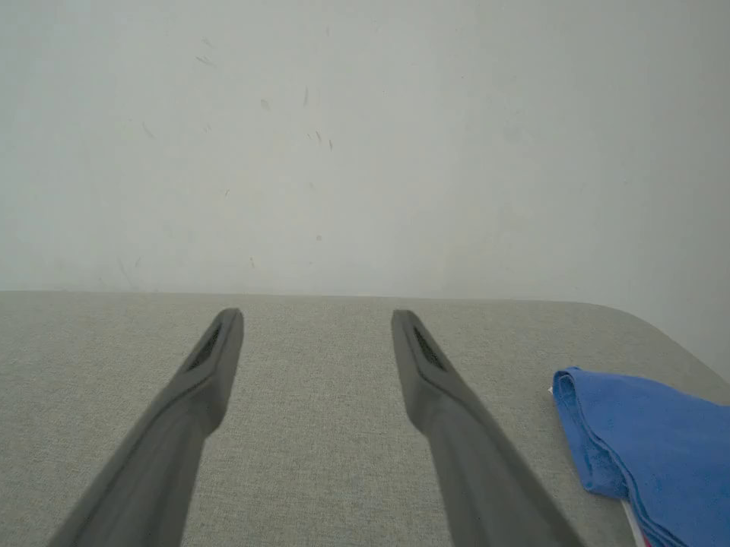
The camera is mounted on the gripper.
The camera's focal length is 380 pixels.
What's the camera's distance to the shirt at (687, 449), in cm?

approximately 24.0 centimetres

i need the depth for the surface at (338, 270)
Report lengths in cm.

approximately 66.0 centimetres

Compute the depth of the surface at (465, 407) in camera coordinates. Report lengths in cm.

approximately 7.8 centimetres

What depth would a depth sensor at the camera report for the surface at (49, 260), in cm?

approximately 66.8 centimetres

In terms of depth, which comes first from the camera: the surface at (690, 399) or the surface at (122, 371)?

the surface at (690, 399)

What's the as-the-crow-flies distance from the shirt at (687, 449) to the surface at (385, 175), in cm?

approximately 46.0 centimetres

